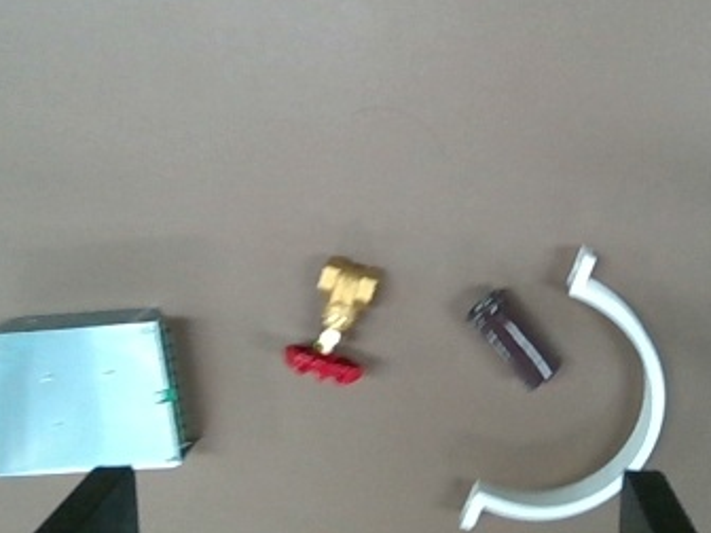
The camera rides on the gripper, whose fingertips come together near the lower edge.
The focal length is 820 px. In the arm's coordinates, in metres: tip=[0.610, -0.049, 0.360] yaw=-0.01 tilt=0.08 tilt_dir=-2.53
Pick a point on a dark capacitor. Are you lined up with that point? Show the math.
Dark capacitor: at (496, 314)
Going straight down, the gripper lands at: (450, 225)
Error right in the image ≈ 0.028 m
Error up in the image ≈ -0.053 m
Image right, in the arm's axes = (cos(yaw), sin(yaw)) = (cos(-0.01), sin(-0.01)) = (1.000, -0.010)
Image up, in the arm's axes = (-sin(yaw), cos(yaw)) = (0.010, 1.000)
Move = error right * image right + error up * image up = 0.028 * (1.000, -0.010) + (-0.053) * (0.010, 1.000) = (0.027, -0.053) m
Target = tip + move = (0.610, -0.049) + (0.027, -0.053) = (0.637, -0.102) m
Length of the move = sqrt(0.027^2 + (-0.053)^2) = 0.059 m
Lined up (within 0.02 m)? 0.059 >= 0.02, so no
